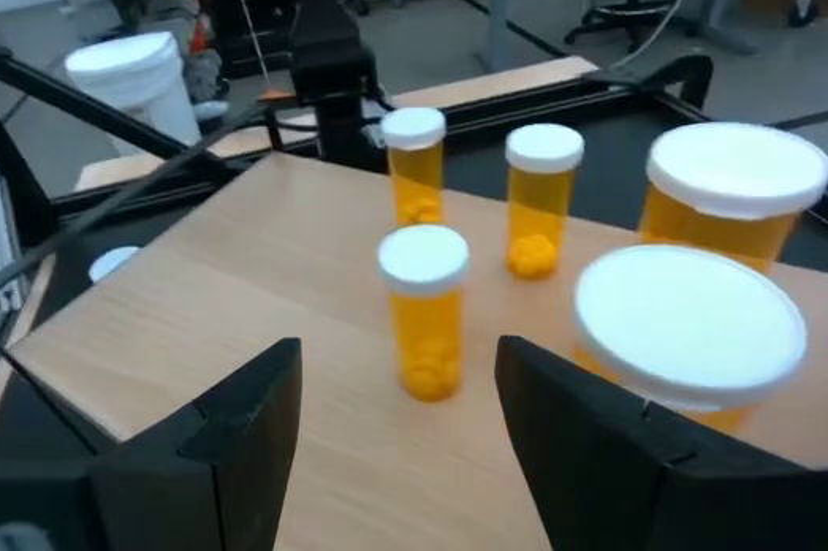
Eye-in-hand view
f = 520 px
Moving forward 100 mm along where it's aimed, does the hand stay short of the orange medicine bottle at <426, 250>? Reply YES or NO. -> NO
How far apart sideways are the gripper tips and the orange medicine bottle at <426, 250>, and in what direction? -> right 12 mm
From the gripper's perspective, how far above or below its aim is the white cap at <692, 330>? -> up 5 mm
Could you work out how far sideways the hand has to go to line up with the white cap at <692, 330>? -> right 64 mm
